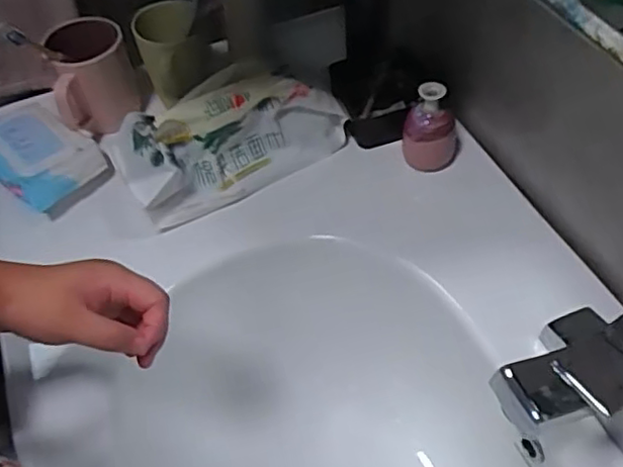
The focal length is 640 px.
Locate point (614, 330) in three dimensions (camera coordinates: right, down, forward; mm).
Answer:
(196, 63, 407)

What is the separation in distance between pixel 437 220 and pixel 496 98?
15.6 centimetres

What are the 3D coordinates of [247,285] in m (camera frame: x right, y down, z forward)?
(-0.063, 0.052, 0.636)

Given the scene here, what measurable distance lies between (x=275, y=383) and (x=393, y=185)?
239 millimetres

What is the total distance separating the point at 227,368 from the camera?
0.635m

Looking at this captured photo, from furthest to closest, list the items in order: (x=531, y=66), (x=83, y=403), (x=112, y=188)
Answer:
(x=112, y=188) → (x=531, y=66) → (x=83, y=403)

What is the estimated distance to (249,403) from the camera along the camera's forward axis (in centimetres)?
64.2

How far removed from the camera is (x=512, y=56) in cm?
62.6

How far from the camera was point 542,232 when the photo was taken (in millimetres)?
606

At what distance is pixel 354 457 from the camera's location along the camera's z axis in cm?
65.3

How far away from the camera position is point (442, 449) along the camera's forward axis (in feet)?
2.129

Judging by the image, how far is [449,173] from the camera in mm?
666

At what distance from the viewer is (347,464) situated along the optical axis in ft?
2.135

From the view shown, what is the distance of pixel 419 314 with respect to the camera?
2.126 feet

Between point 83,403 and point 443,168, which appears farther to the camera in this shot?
point 443,168

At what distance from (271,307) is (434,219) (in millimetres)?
186

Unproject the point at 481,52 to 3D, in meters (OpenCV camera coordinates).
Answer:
(0.177, -0.188, 0.656)

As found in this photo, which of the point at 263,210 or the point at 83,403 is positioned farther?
the point at 263,210

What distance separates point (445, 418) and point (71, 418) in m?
0.358

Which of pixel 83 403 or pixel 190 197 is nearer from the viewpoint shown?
pixel 83 403

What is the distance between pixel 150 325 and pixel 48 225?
0.967 ft

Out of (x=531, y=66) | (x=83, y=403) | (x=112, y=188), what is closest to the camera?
(x=83, y=403)

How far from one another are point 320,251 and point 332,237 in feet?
0.062
